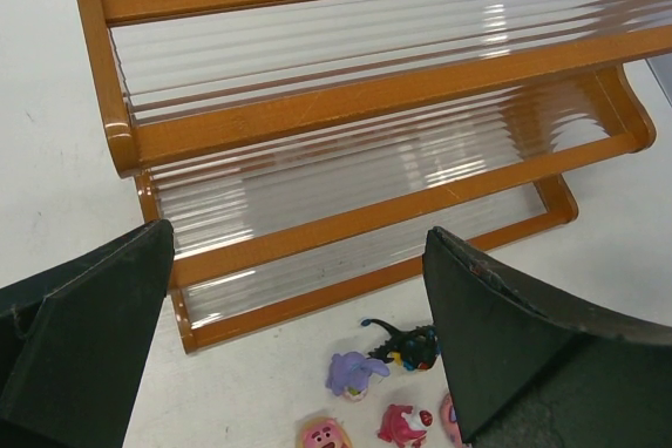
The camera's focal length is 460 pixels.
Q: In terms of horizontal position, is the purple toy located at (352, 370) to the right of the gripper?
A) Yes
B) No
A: A
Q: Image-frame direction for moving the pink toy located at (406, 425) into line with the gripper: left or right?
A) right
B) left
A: B
